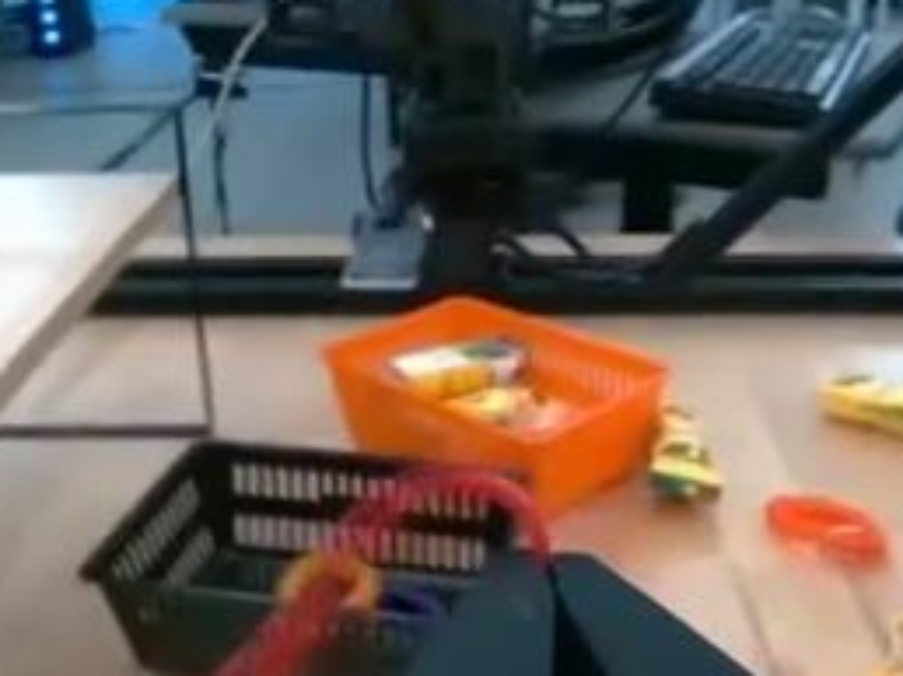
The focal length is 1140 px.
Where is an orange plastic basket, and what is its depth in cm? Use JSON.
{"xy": [568, 464], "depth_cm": 53.7}
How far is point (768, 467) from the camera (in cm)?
59.7
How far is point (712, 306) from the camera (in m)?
0.79
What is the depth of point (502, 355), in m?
0.63
